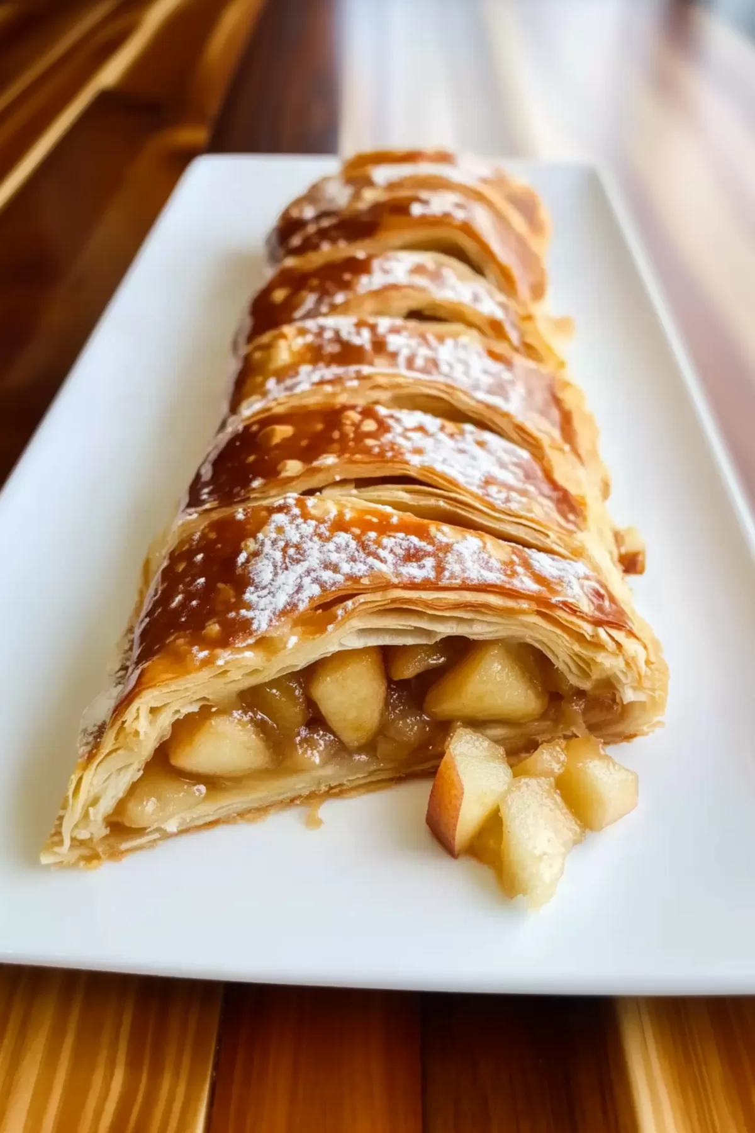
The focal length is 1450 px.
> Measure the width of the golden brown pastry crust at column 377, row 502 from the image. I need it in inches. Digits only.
3.9
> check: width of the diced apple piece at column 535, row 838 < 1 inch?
Yes
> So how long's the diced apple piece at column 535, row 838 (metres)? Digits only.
0.022
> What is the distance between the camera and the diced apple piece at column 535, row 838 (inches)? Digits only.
9.8
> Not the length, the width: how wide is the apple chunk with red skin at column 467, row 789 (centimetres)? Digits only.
1.2
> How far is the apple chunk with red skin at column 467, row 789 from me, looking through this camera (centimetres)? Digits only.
25.7
